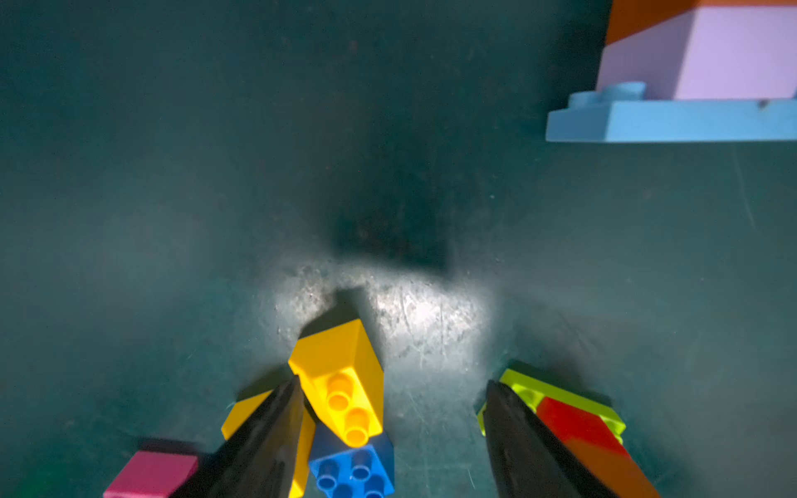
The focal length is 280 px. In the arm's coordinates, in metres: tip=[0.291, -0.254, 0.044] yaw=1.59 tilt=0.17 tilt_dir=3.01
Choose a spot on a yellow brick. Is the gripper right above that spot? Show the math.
Yellow brick: at (339, 379)
Spot straight below the gripper: (392, 337)
Gap right in the image ≈ -0.019 m
Gap up in the image ≈ 0.002 m
Image right, in the arm's axes = (cos(yaw), sin(yaw)) = (cos(1.59), sin(1.59)) = (-0.019, 1.000)
Image up, in the arm's axes = (-sin(yaw), cos(yaw)) = (-1.000, -0.019)
Move = gap right × image right + gap up × image up = -0.019 × (-0.019, 1.000) + 0.002 × (-1.000, -0.019) = (-0.002, -0.019) m
New position = tip + move = (0.291, -0.254) + (-0.002, -0.019) = (0.289, -0.273) m
Distance to move = √((-0.002)² + (-0.019)²) = 0.019 m
Lined up (within 0.02 m)? 0.019 < 0.02, so yes
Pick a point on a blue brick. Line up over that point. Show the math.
Blue brick: at (352, 469)
Spot straight below the gripper: (392, 337)
Gap right in the image ≈ -0.018 m
Gap up in the image ≈ -0.047 m
Image right, in the arm's axes = (cos(yaw), sin(yaw)) = (cos(1.59), sin(1.59)) = (-0.019, 1.000)
Image up, in the arm's axes = (-sin(yaw), cos(yaw)) = (-1.000, -0.019)
Move = gap right × image right + gap up × image up = -0.018 × (-0.019, 1.000) + (-0.047) × (-1.000, -0.019) = (0.047, -0.017) m
New position = tip + move = (0.291, -0.254) + (0.047, -0.017) = (0.338, -0.271) m
Distance to move = √(0.047² + (-0.017)²) = 0.050 m
Already lined up (within 0.02 m)? 0.050 ≥ 0.02, so no
